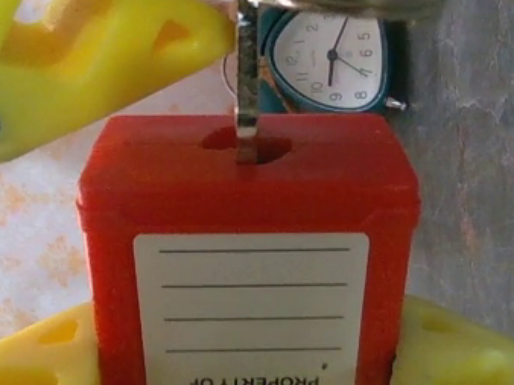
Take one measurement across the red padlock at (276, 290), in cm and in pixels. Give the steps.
Real span ≈ 3.6 cm
Edge pixels: (95, 290), (403, 290)
Span in the image = 403 - 95 = 308 px
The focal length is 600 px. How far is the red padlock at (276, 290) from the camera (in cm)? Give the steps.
Depth = focal length × real span / span in the image = 600 × 3.6 / 308 = 7.0 cm
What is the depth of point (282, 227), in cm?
6.6
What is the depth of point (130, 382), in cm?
7.4
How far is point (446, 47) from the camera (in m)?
0.31
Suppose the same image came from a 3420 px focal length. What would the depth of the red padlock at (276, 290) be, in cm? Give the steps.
Depth = focal length × real span / span in the image = 3420 × 3.6 / 308 = 40.0 cm
